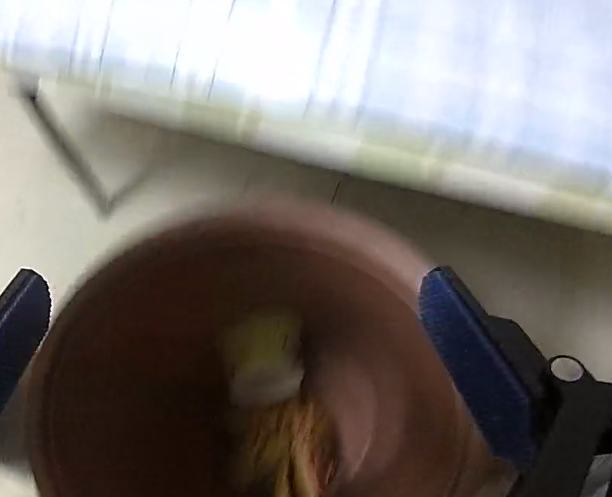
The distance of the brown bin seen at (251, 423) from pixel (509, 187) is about 36.7 cm.
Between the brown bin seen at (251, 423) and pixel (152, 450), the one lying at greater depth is the brown bin seen at (251, 423).
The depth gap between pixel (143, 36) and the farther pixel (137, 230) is 49.8 cm.
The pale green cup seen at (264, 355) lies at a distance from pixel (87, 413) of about 18.3 cm.
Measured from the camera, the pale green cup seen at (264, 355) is 42.8 cm away.
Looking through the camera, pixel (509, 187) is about 14.4 cm away.
